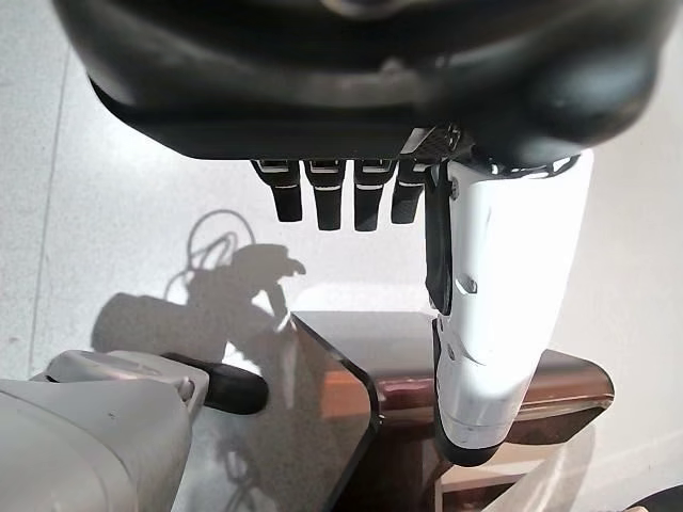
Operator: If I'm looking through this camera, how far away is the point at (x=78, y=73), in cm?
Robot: 58.6 cm.
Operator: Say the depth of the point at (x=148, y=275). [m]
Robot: 0.586 m.
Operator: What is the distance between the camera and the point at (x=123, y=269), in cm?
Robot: 57.4 cm.
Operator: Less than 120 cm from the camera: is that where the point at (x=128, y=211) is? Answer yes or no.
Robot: Yes.
